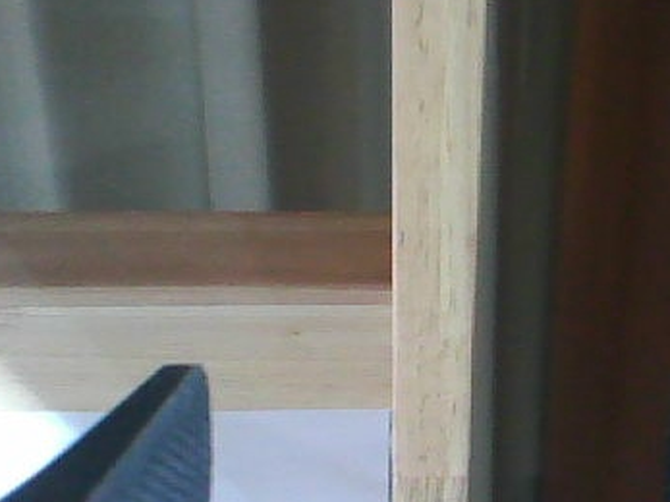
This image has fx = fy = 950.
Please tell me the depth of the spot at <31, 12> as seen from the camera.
59.6 cm

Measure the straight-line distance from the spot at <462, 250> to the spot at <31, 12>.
50.4 cm

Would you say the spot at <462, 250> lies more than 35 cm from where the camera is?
no

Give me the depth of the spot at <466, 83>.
14.8 cm

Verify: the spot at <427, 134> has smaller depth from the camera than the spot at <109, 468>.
no

